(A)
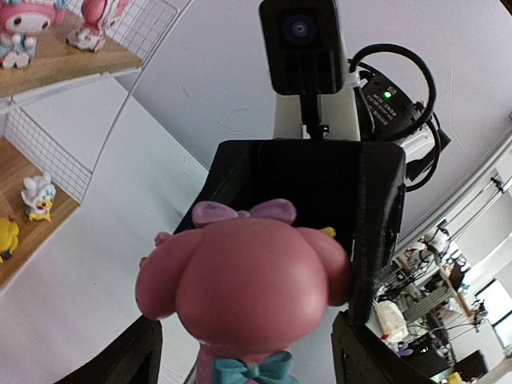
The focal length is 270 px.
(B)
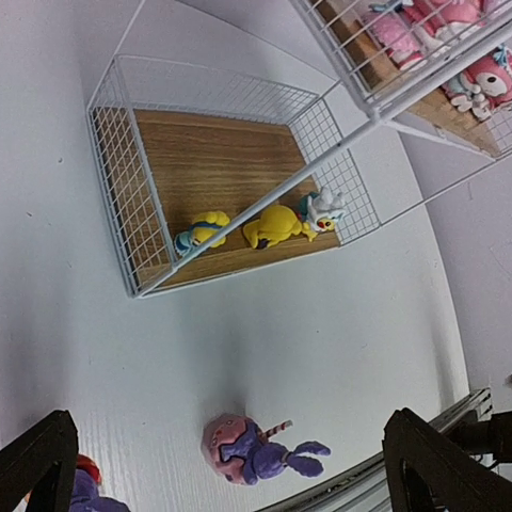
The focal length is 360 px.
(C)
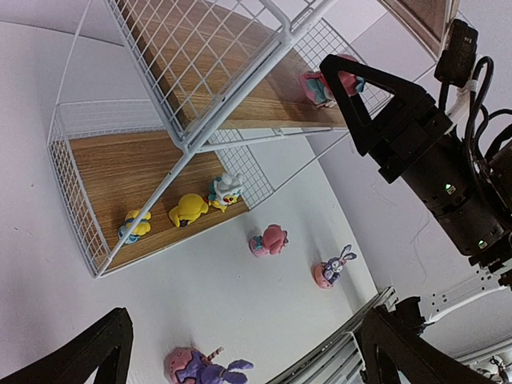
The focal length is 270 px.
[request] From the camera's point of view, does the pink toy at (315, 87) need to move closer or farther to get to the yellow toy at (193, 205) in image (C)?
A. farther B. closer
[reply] A
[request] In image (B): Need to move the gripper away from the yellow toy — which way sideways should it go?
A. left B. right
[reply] A
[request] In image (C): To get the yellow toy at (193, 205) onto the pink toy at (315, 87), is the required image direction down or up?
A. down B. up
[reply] B
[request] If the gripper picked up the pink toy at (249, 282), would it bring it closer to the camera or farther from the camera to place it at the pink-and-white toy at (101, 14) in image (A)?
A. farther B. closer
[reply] A
